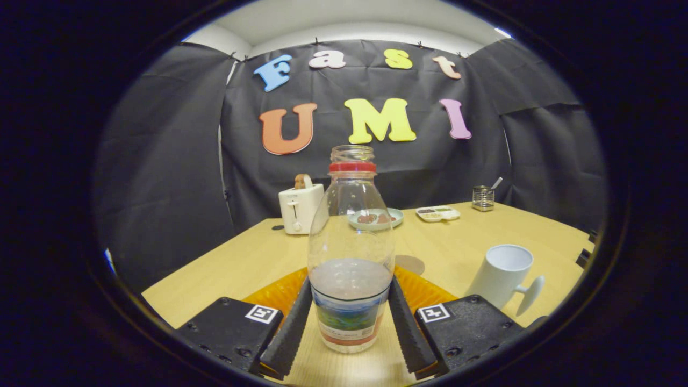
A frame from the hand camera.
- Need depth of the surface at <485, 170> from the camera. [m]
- It's about 0.816 metres away.
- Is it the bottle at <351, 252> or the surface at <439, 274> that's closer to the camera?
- Should be the bottle at <351, 252>.
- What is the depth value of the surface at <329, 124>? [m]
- Maybe 0.795 metres.
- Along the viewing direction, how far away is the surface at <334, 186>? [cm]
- It's 10.7 centimetres away.
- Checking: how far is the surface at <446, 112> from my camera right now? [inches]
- About 30.7 inches.
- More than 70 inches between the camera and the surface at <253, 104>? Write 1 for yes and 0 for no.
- 0
